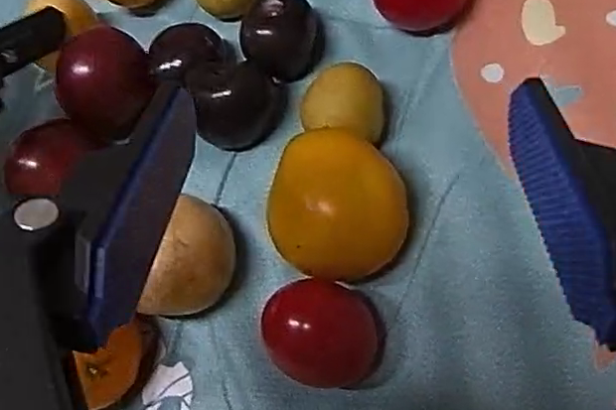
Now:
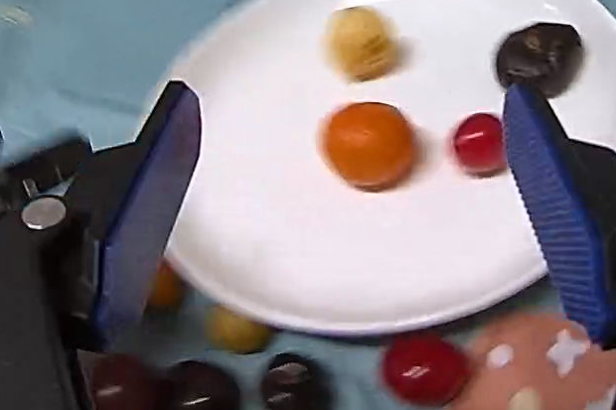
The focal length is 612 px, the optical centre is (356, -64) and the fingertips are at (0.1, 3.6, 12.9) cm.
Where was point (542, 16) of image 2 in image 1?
out of view
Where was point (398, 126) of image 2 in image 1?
out of view
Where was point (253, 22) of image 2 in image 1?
out of view
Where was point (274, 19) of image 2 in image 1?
out of view
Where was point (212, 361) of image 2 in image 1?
[195, 21]
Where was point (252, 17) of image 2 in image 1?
out of view
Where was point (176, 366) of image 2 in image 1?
[158, 37]
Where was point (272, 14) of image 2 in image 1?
out of view
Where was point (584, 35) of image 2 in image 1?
out of view
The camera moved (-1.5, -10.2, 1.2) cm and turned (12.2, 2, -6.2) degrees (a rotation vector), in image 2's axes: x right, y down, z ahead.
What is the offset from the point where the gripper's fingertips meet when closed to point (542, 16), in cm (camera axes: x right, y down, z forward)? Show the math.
Same point in image 1: out of view, so can't triangulate
Estimated depth ≈ 33.6 cm
Right of the camera ≈ 10.7 cm
Down from the camera ≈ 4.6 cm
From the fingertips = (right, down, depth) - fingertips = (10.7, 4.6, 33.6) - (0.1, 3.6, 12.9) = (10.6, 1.0, 20.7) cm
Would the fingertips close on that exact spot? no
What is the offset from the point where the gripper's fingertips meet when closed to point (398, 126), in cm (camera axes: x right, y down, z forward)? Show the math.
Same point in image 1: out of view, so can't triangulate
Estimated depth ≈ 26.9 cm
Right of the camera ≈ 1.9 cm
Down from the camera ≈ 8.7 cm
From the fingertips = (right, down, depth) - fingertips = (1.9, 8.7, 26.9) - (0.1, 3.6, 12.9) = (1.8, 5.1, 14.0) cm
Would the fingertips close on that exact spot? no
